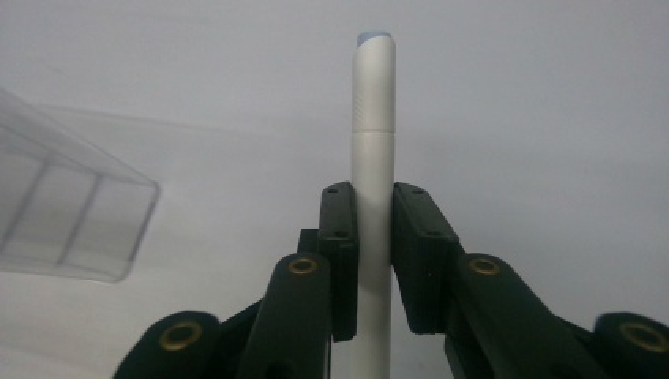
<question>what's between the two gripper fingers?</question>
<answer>A white pen-like stick is held upright between them.</answer>
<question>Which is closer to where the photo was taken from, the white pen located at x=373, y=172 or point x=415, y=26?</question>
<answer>The white pen located at x=373, y=172.</answer>
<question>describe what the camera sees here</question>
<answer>A black gripper holds a white pen-like object with a bluish tip over a plain pale surface, with a clear plastic container off to the left.</answer>
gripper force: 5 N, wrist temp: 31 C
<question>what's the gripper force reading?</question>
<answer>The gripper force reads 5 N.</answer>
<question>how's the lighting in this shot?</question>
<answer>Dim and a bit grey.</answer>
